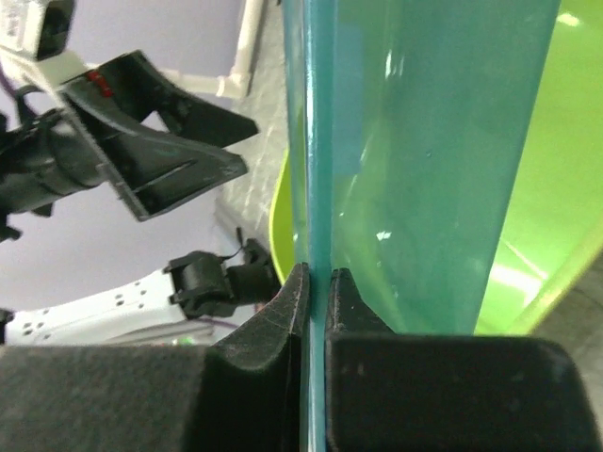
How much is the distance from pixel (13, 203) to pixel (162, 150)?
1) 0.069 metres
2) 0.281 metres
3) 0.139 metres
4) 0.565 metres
3

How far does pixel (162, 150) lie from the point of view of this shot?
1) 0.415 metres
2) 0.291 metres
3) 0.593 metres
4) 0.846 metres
2

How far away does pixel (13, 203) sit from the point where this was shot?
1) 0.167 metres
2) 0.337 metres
2

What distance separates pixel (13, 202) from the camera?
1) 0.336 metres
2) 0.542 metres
1

